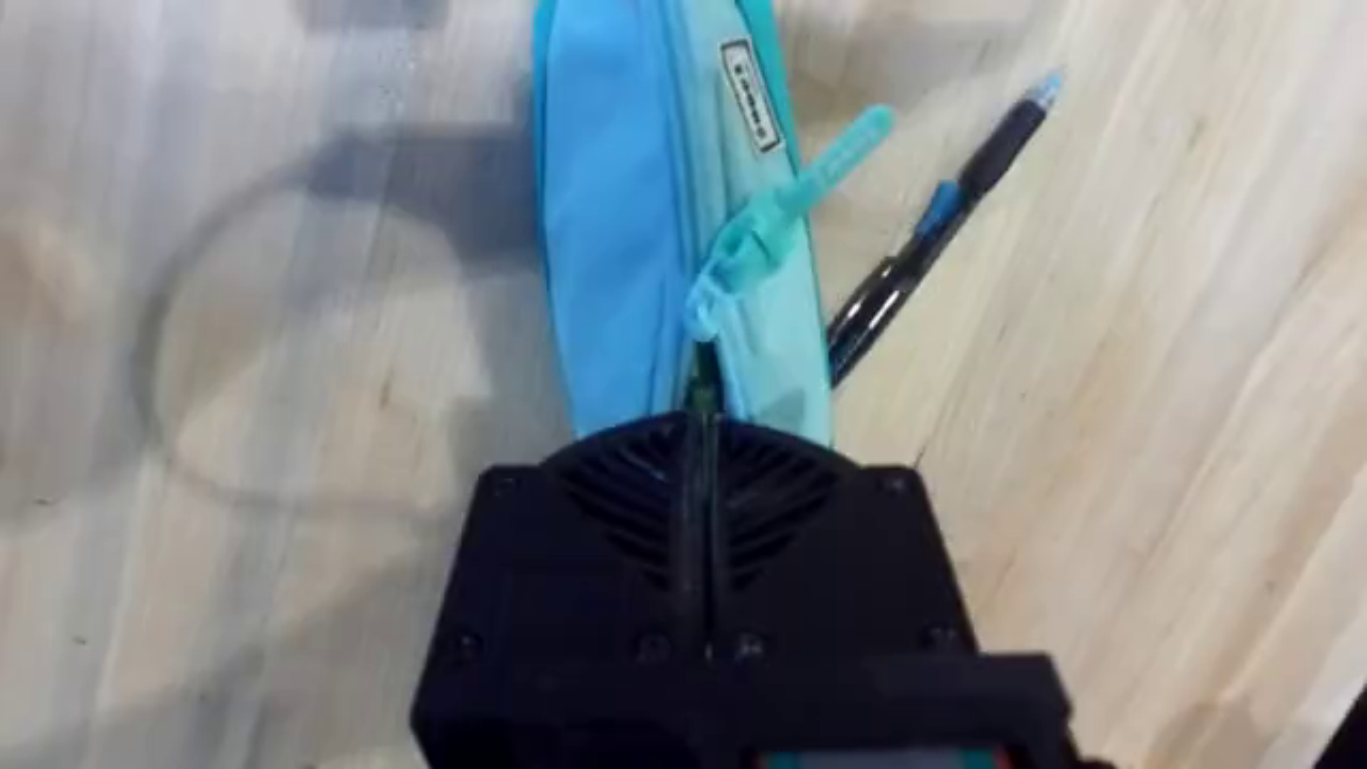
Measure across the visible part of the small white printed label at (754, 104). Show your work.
Actual span ≈ 3.1 cm
Edge pixels: (731, 42), (772, 150)
Span in pixels = √((772 - 731)² + (150 - 42)²) = 116 px
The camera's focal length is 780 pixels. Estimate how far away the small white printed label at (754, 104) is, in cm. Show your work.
Depth = focal length × actual span / span in pixels = 780 × 3.1 / 116 = 20.8 cm
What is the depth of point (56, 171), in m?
0.240
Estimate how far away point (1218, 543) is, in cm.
37.5
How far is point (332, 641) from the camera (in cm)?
30.4
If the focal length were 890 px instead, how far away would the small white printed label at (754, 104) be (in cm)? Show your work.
Depth = focal length × actual span / span in pixels = 890 × 3.1 / 116 = 23.8 cm
